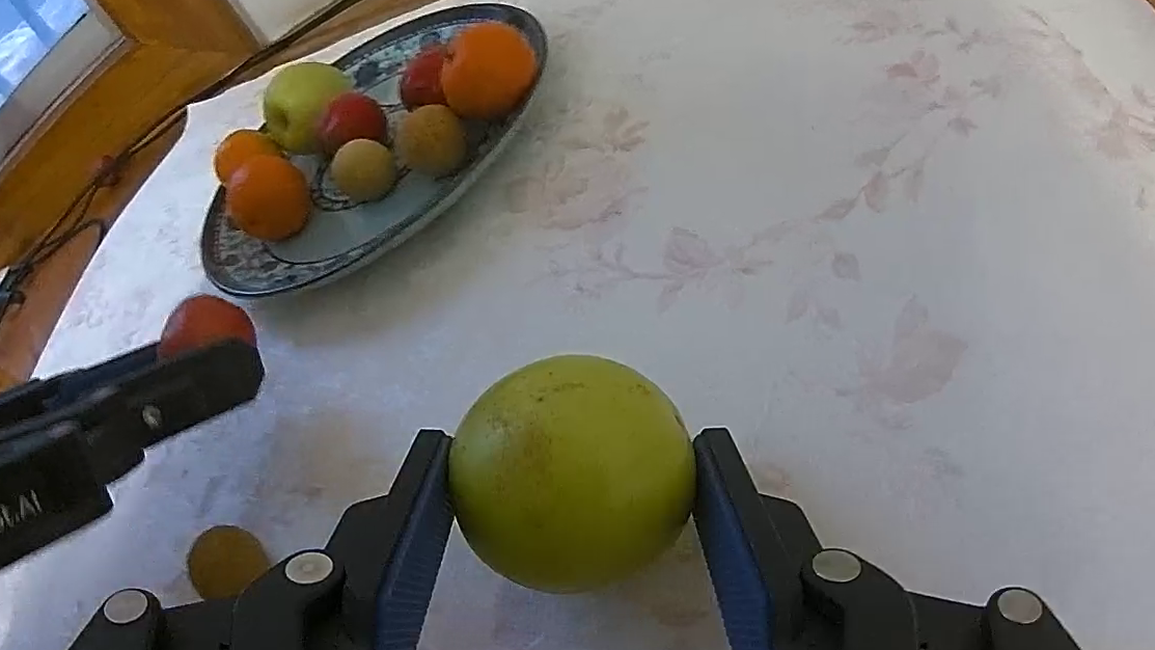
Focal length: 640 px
Q: Give me the width of the green fruit at pixel (x=573, y=476), please.
(1) 0.043 metres
(2) 0.014 metres
(3) 0.008 metres
(4) 0.024 metres
A: 1
Q: Camera-wise, the green fruit at pixel (x=573, y=476) or the partly hidden reddish fruit at pixel (x=198, y=321), which is closer?
(1) the partly hidden reddish fruit
(2) the green fruit
A: 2
